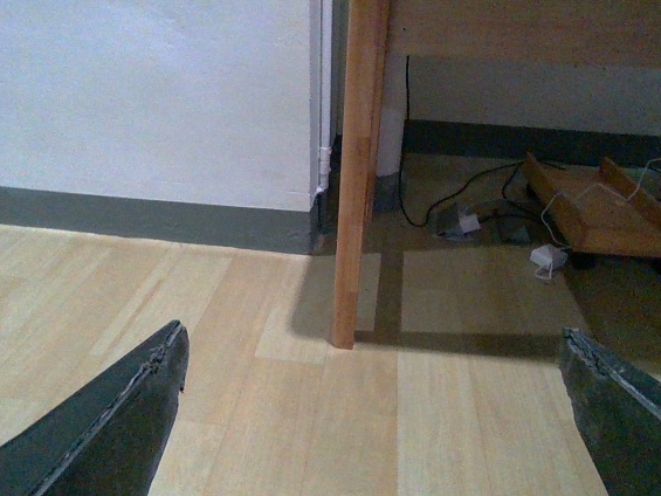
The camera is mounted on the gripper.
Operator: At what distance from the camera does the spot at pixel [610, 413] appear? Use cm. Answer in a sentence.
Robot: I'd estimate 8.4 centimetres.
Operator: depth from camera for the spot at pixel [35, 438]
Use cm. Tell me briefly.
Robot: Somewhere near 6.6 centimetres.
Operator: Checking: how far is the spot at pixel [243, 135] from the spot at pixel [442, 352]? Use cm. Tell me briefly.
Robot: 54.8 centimetres
Operator: distance the spot at pixel [35, 438] and the spot at pixel [532, 219]
Use cm. Tell me briefly.
Robot: Best guess: 128.8 centimetres.
Operator: i need the depth for the spot at pixel [243, 135]
Use cm. Tell me briefly.
Robot: 90.1 centimetres or so.
Operator: Hey, which is nearer the camera, the spot at pixel [532, 219] or the spot at pixel [442, 352]? Answer in a sentence.
Robot: I'd say the spot at pixel [442, 352].
Operator: Depth check: is the spot at pixel [520, 330] in front of the spot at pixel [446, 386] from the camera's point of view? Yes or no?
Robot: No
